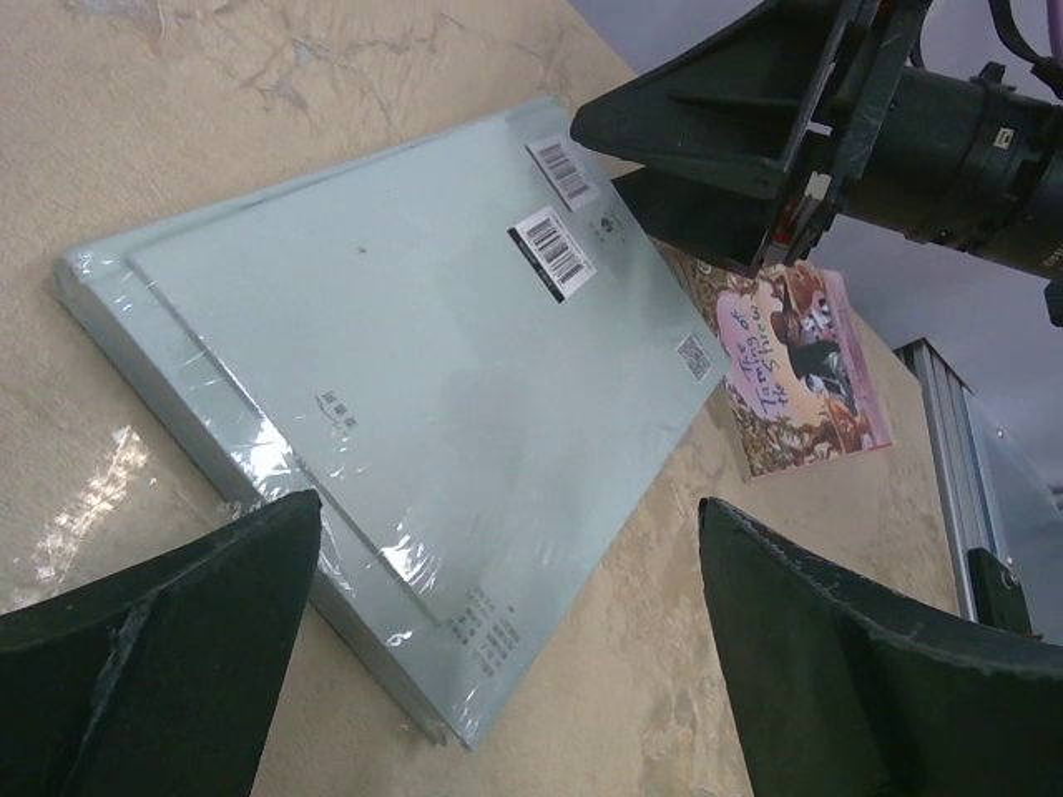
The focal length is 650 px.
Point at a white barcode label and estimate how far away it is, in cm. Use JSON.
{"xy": [555, 153], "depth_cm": 27.3}
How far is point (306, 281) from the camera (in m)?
0.173
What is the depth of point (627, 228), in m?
0.289
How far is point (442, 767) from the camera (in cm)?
17.2
